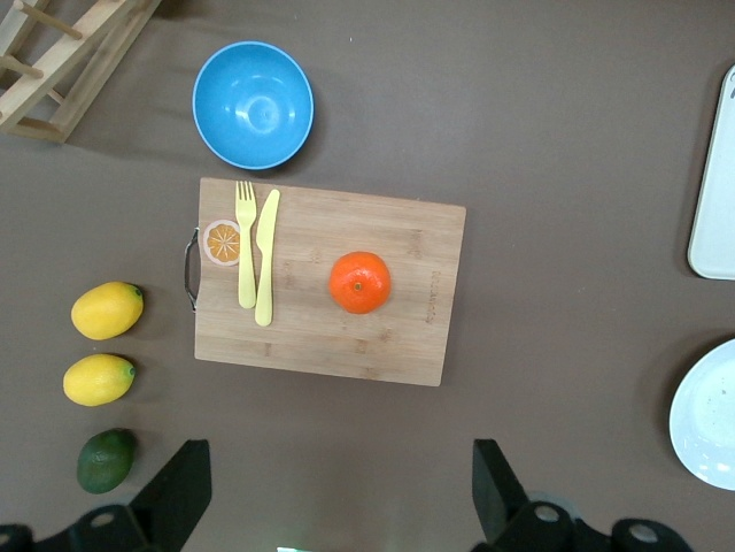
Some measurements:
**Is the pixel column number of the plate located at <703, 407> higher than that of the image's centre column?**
yes

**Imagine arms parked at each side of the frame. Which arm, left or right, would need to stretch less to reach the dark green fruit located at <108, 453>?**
left

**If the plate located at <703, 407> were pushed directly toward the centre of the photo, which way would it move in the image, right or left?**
left

